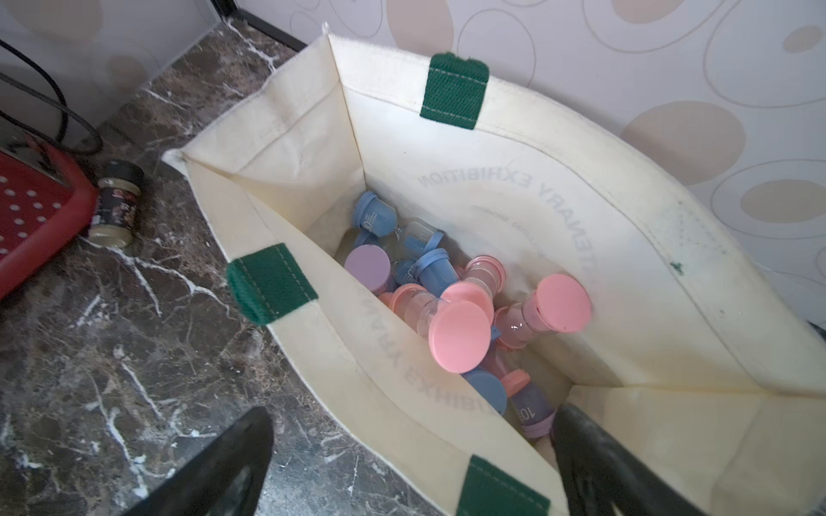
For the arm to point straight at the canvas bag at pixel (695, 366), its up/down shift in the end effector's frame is 42 millimetres down.
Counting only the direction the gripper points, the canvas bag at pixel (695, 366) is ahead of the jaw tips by 64 millimetres.
